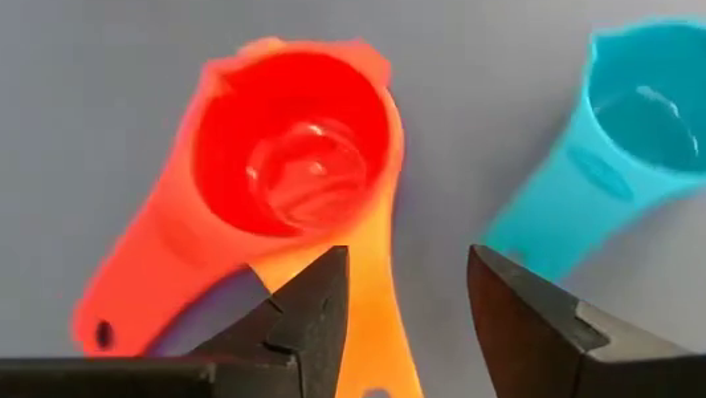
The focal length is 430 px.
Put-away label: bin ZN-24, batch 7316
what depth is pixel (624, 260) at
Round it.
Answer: 17 centimeters
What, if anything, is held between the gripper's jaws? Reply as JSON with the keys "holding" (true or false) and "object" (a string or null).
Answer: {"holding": false, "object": null}
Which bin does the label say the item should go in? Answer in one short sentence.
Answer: The item should go in bin ZN-24.
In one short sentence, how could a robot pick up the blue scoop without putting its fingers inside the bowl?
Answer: Grip it by its handle, with one finger on each side.
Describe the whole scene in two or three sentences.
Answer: Brightly coloured plastic measuring scoops lie on a plain grey surface. A red one rests on top of an orange one, and a blue one sits apart to the right. The dark jaws of a gripper reach in from the bottom of the view.
